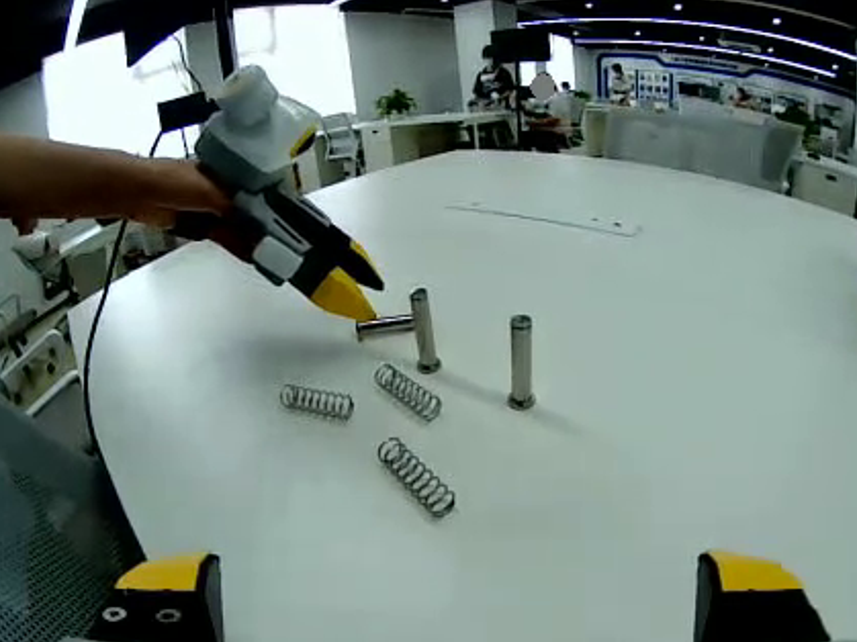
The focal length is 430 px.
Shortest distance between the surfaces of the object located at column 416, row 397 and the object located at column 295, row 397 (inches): 1.0
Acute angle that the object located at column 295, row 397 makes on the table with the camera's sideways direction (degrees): 21
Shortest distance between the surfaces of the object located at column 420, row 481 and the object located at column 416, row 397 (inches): 1.1
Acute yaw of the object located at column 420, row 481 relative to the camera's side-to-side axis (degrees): 55
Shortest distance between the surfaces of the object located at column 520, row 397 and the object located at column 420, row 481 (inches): 2.8
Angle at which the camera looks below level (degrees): 29
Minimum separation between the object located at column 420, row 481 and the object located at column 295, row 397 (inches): 1.5
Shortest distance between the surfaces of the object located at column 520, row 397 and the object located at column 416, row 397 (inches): 1.7
